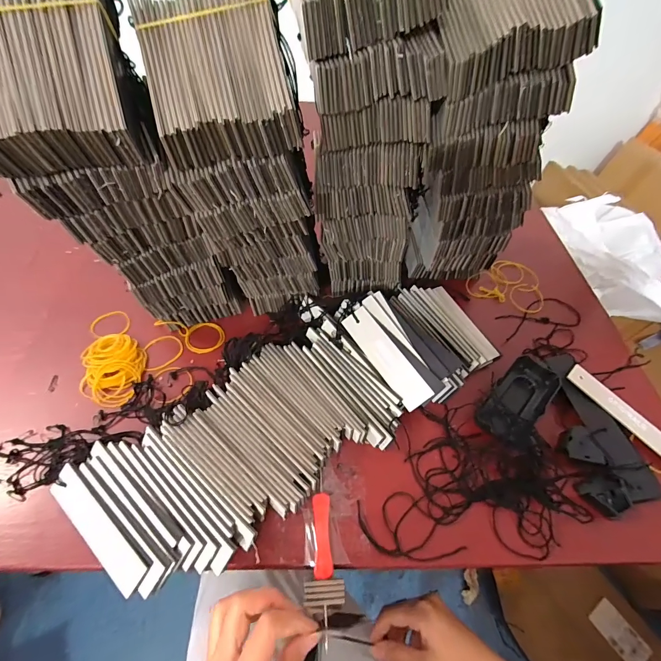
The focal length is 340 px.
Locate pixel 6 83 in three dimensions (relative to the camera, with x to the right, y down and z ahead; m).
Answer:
(-0.190, -0.145, 0.198)

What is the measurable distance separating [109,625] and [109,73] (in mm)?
1169

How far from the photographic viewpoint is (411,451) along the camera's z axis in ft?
1.128

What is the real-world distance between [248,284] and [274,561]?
28.5cm

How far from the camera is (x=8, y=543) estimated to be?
0.962 feet

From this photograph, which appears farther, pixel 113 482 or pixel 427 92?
pixel 113 482

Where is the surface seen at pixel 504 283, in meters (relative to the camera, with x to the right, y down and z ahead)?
(0.257, -0.070, 0.497)

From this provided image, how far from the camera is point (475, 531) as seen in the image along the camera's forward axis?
1.013 ft

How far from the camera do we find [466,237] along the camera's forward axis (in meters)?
0.409

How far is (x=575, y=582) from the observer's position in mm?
865

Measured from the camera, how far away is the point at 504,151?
1.002ft

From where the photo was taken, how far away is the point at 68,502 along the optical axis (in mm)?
305

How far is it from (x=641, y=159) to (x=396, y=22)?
1035 mm

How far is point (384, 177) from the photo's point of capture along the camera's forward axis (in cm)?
31.6

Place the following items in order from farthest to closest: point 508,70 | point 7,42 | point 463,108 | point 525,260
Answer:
point 525,260, point 463,108, point 508,70, point 7,42

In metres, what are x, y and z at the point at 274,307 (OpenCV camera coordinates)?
(-0.074, -0.030, 0.443)

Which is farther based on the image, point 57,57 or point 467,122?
point 467,122

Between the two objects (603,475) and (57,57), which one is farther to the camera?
(603,475)

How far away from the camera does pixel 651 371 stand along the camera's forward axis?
72.6 centimetres

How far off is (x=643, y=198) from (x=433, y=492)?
1.039 metres

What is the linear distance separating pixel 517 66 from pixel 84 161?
0.312m

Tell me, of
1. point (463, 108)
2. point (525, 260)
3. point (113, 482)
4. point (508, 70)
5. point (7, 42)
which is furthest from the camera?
point (525, 260)

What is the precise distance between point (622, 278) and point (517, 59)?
12.44 inches
